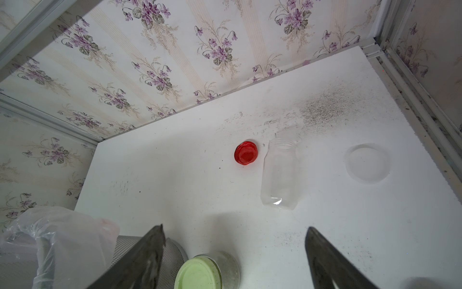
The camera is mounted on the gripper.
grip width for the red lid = 65 mm
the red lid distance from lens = 443 mm
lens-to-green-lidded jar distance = 263 mm
